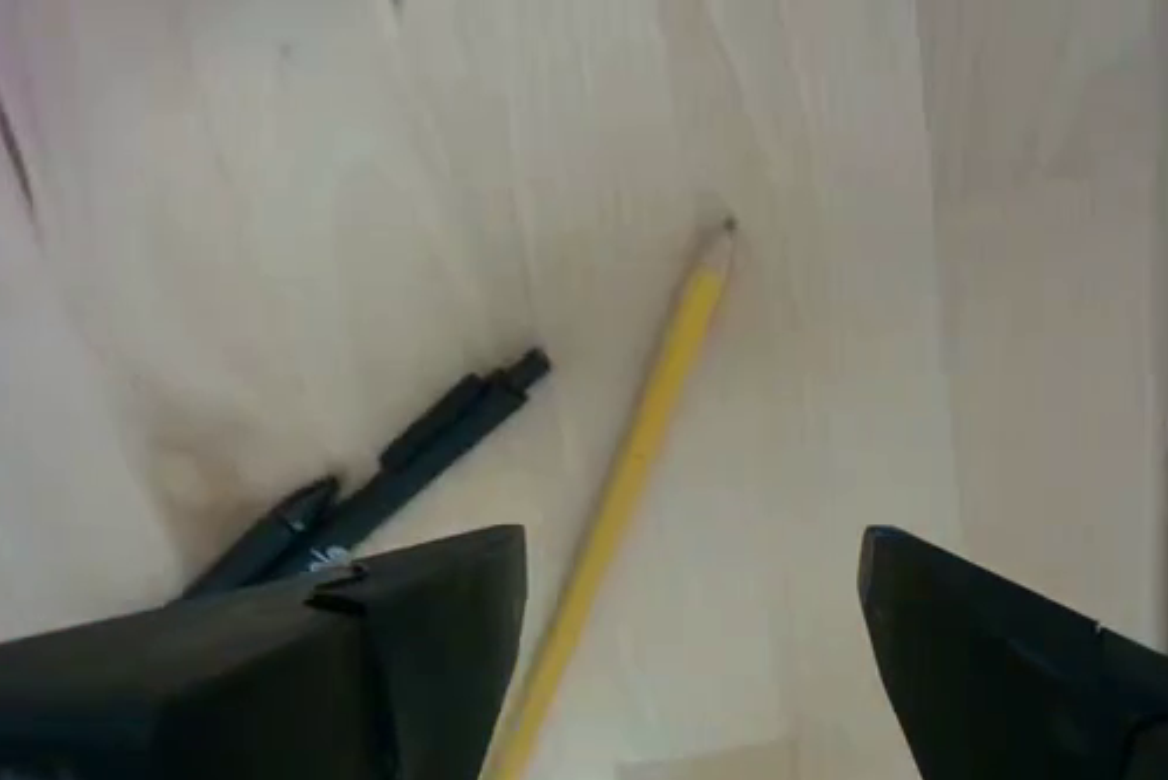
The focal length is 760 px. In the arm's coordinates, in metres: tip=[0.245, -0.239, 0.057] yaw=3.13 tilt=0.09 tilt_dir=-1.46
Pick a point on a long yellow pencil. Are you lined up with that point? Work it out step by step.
Long yellow pencil: at (630, 457)
Going straight down, the gripper lands at: (651, 444)
Error right in the image ≈ -0.004 m
Error up in the image ≈ -0.003 m
Image right, in the arm's axes = (cos(yaw), sin(yaw)) = (cos(3.13), sin(3.13)) = (-1.000, 0.012)
Image up, in the arm's axes = (-sin(yaw), cos(yaw)) = (-0.012, -1.000)
Move = error right · image right + error up · image up = -0.004 · (-1.000, 0.012) + (-0.003) · (-0.012, -1.000) = (0.004, 0.003) m
Goal = tip + move = (0.245, -0.239) + (0.004, 0.003) = (0.249, -0.236) m
Length of the move = √(0.004² + 0.003²) = 0.005 m
Lined up (within 0.02 m)? 0.005 < 0.02, so yes
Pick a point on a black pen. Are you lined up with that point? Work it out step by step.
Black pen: at (396, 469)
Going straight down, the gripper lands at: (651, 444)
Error right in the image ≈ -0.057 m
Error up in the image ≈ -0.006 m
Image right, in the arm's axes = (cos(yaw), sin(yaw)) = (cos(3.13), sin(3.13)) = (-1.000, 0.012)
Image up, in the arm's axes = (-sin(yaw), cos(yaw)) = (-0.012, -1.000)
Move = error right · image right + error up · image up = -0.057 · (-1.000, 0.012) + (-0.006) · (-0.012, -1.000) = (0.057, 0.005) m
Goal = tip + move = (0.245, -0.239) + (0.057, 0.005) = (0.302, -0.234) m
Length of the move = √(0.057² + 0.005²) = 0.057 m
Lined up (within 0.02 m)? 0.057 ≥ 0.02, so no
